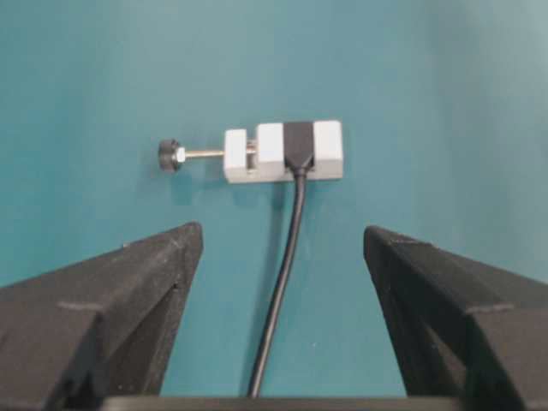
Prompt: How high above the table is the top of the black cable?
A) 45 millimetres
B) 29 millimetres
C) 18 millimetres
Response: C)

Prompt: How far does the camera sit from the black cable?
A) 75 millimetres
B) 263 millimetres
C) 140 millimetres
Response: B)

